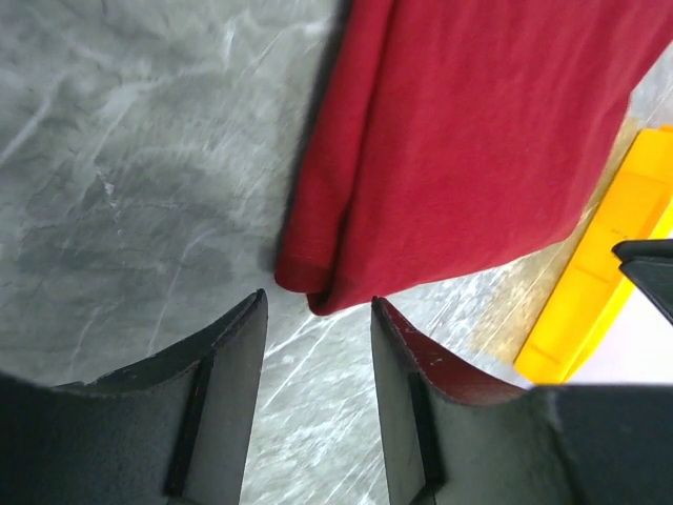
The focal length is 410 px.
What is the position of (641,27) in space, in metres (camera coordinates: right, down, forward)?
(0.178, -0.132, 0.237)

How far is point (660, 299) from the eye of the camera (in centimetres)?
30.1

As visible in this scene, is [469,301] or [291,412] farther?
[469,301]

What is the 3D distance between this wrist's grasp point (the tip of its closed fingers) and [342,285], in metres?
0.014

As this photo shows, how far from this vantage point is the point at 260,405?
20.3cm

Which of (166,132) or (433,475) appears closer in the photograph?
(433,475)

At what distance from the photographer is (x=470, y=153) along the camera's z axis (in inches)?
6.97

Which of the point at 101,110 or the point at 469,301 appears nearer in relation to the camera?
the point at 101,110

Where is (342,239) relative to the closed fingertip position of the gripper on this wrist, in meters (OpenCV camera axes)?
(0.009, -0.024, 0.005)

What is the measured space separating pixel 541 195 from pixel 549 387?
0.756ft

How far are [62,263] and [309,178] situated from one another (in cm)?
7.7

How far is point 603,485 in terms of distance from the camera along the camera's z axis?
0.094 feet

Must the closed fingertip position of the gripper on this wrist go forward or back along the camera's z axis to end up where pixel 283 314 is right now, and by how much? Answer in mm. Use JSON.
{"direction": "forward", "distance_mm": 33}

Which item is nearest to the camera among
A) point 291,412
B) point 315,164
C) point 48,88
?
point 48,88

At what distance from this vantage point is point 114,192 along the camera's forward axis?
10.9 centimetres

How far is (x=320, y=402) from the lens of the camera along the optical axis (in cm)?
24.4

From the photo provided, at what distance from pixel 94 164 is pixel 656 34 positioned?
1.063ft

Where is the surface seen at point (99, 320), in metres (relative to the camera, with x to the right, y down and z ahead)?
(-0.071, 0.020, 0.124)

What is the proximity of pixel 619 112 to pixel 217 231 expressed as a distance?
11.31 inches

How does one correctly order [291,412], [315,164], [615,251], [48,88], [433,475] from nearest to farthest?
1. [433,475]
2. [48,88]
3. [315,164]
4. [291,412]
5. [615,251]

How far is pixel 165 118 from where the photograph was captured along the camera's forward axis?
0.110 metres

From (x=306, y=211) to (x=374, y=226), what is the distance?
26 millimetres

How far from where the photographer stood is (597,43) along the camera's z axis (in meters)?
0.214

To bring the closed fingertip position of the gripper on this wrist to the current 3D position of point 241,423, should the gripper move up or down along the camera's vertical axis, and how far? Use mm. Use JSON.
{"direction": "down", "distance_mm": 28}

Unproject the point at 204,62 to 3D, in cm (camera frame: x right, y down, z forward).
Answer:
(-3.5, -5.2, 11.0)

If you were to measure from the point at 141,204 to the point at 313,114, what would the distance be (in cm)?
6.4

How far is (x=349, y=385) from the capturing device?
260 mm
